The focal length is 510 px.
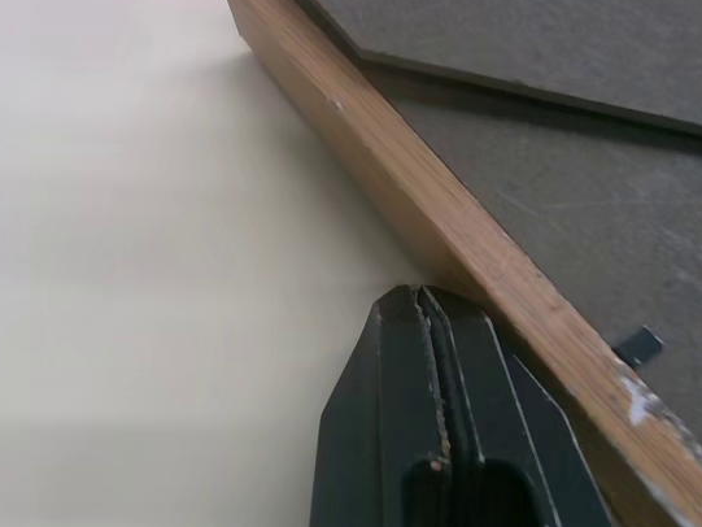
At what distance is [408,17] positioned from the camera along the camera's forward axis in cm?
10.0

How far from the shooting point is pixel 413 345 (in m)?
0.071

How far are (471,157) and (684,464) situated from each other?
0.060m

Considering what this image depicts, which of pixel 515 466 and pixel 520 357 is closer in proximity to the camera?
pixel 515 466

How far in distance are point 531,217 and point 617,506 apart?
0.160ft

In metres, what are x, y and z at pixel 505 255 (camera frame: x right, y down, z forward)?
(0.025, -0.001, 0.084)

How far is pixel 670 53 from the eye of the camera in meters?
0.104

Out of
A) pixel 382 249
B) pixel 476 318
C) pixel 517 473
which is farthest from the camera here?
pixel 382 249

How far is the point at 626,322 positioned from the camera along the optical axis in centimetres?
8.2

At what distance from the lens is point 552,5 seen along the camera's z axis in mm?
106

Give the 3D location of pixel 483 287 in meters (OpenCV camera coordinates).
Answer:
(0.021, 0.004, 0.081)

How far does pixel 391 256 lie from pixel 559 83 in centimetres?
4.8

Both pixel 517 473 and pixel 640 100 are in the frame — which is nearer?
pixel 517 473

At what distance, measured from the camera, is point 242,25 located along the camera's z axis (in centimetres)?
12.4

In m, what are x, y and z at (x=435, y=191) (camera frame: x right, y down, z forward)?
(0.015, -0.012, 0.088)

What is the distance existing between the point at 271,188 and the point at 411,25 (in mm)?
47

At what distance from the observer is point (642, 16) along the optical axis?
0.356 ft

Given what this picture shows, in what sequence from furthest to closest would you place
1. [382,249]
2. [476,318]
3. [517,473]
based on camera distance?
[382,249] → [476,318] → [517,473]

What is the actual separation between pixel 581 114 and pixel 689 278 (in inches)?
1.48

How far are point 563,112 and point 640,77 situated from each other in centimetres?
1.6

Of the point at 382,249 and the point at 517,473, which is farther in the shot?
the point at 382,249

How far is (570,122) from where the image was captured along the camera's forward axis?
0.101 metres

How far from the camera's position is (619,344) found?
8.0 centimetres
